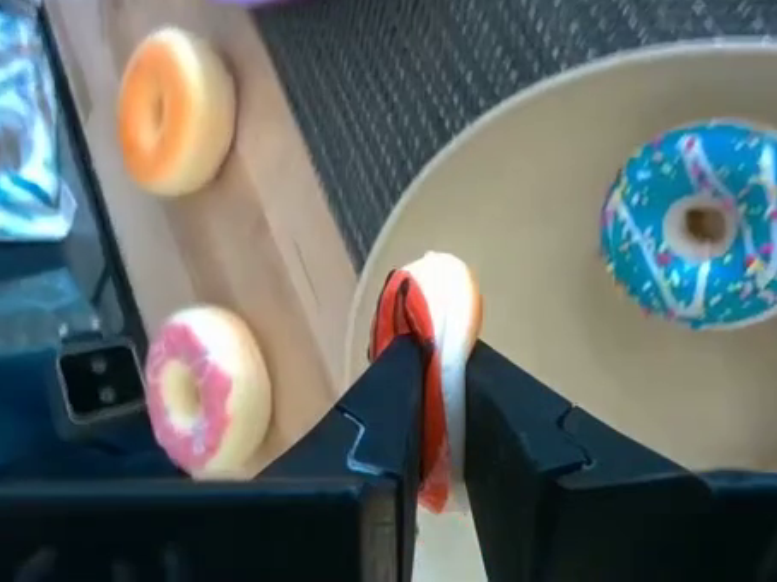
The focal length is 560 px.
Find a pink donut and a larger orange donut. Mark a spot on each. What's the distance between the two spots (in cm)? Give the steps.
Pink donut: at (207, 391), depth ~ 25.3 cm
Larger orange donut: at (175, 110), depth ~ 26.0 cm
Offset across the image ~ 13.1 cm
Depth offset = 26.0 - 25.3 = 0.7 cm
Distance = sqrt(offset across the image**2 + depth offset**2) = sqrt(13.1**2 + 0.7**2) = 13.1 cm
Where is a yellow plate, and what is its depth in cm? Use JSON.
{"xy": [569, 137], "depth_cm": 14.6}
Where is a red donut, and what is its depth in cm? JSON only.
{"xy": [428, 336], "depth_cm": 9.7}
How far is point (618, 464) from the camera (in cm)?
6.0
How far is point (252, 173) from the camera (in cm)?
26.8
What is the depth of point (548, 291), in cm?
16.5
